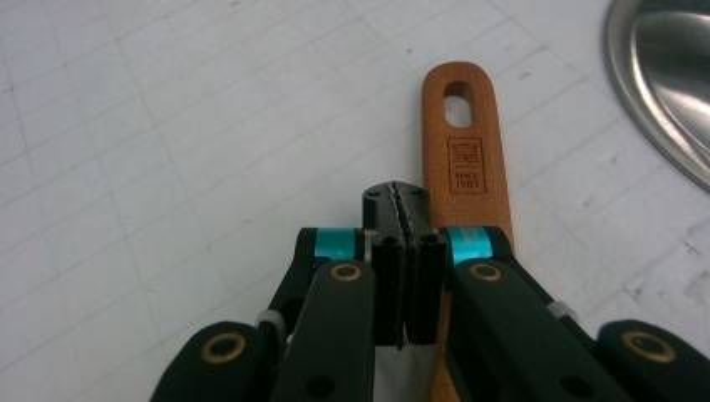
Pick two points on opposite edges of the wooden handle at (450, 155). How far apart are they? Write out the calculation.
True size ≈ 2.4 cm
Endpoints: (422, 159), (500, 149)
Size in pixels = √((500 - 422)² + (159 - 149)²) = 79 px
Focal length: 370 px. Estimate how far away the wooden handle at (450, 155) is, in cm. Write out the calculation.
Distance from the camera = focal length × true size / size in pixels = 370 × 2.4 / 79 = 11.2 cm
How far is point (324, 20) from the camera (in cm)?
15.7
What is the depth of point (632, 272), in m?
0.102
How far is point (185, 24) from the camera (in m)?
0.165
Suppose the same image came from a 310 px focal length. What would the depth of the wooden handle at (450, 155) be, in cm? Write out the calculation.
Distance from the camera = focal length × true size / size in pixels = 310 × 2.4 / 79 = 9.4 cm
